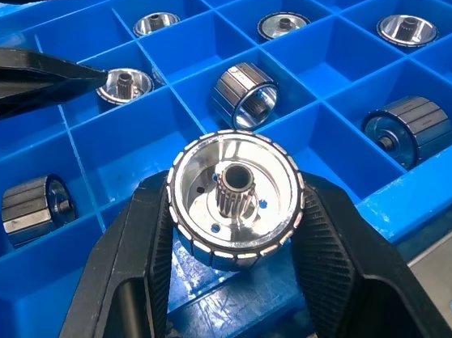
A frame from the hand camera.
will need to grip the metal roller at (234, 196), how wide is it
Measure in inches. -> 1.4 inches wide.
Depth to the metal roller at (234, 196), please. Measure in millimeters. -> It's roughly 78 millimeters from the lens.
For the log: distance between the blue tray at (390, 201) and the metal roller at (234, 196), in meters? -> I'd say 0.054 meters.
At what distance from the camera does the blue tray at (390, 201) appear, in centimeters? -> Looks like 9.7 centimeters.
